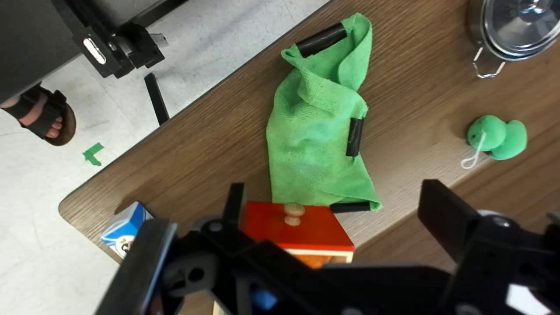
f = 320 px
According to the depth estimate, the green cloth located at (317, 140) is 355 mm from the camera.
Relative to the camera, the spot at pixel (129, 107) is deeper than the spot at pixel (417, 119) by 674 mm.
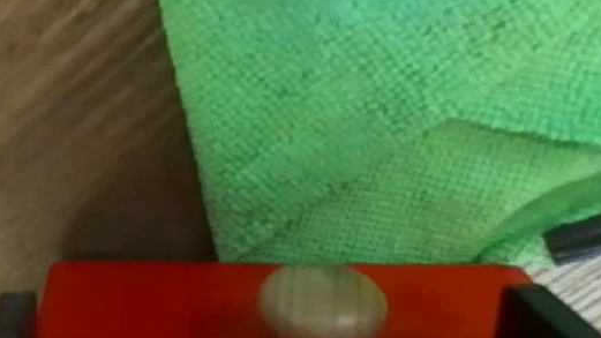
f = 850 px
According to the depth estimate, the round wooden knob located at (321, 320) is 162 mm from the camera.
